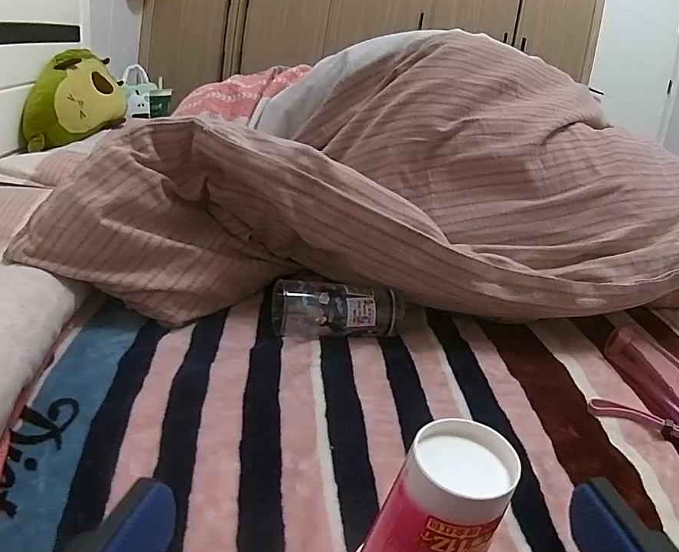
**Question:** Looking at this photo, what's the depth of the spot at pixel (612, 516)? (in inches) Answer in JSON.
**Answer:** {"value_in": 3.2}

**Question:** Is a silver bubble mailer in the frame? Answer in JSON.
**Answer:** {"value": false}

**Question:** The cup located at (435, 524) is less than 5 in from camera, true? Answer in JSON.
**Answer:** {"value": false}

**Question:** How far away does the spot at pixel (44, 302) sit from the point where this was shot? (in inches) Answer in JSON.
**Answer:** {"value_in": 15.8}

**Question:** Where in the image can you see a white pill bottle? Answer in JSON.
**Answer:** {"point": null}

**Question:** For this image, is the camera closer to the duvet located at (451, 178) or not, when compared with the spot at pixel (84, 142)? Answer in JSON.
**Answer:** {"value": true}

